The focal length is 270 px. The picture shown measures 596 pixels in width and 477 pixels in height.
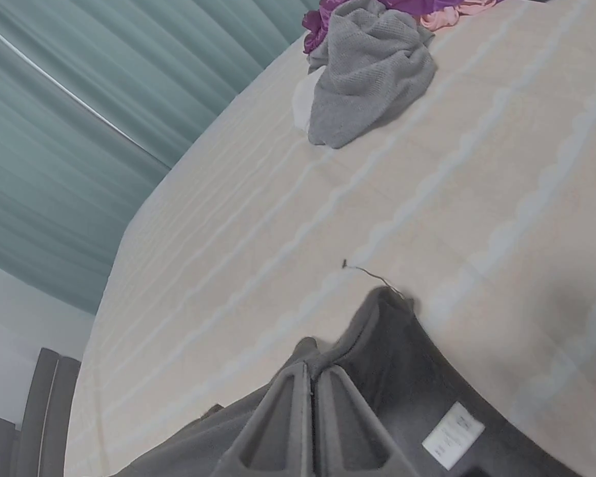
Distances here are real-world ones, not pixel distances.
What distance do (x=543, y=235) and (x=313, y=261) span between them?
18.4 cm

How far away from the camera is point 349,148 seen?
296mm

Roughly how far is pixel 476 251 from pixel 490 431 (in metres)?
0.107

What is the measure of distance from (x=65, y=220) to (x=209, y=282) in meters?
1.850

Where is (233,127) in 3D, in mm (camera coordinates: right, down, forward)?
(-197, -332, 757)

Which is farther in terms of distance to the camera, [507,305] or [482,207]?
[482,207]

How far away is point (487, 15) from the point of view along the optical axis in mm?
249

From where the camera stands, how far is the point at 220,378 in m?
0.250

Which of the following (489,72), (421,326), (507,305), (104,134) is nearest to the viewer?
(507,305)

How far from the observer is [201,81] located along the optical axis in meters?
1.240

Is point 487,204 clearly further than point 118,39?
No

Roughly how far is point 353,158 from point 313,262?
0.125 m

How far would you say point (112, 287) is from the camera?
0.857m

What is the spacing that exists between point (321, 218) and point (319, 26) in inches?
13.35

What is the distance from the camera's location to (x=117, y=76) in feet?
3.562

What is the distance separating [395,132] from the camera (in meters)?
0.259

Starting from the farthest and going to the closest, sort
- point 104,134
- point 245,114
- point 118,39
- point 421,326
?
1. point 104,134
2. point 118,39
3. point 245,114
4. point 421,326

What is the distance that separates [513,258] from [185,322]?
37.6 centimetres

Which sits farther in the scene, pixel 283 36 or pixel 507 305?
pixel 283 36

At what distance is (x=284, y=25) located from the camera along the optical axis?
1.168 m

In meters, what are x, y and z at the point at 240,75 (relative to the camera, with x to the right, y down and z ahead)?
(-0.316, -0.875, 1.276)

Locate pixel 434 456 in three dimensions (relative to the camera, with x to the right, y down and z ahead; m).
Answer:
(0.070, 0.115, 0.106)

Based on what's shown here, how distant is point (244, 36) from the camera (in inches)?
45.43
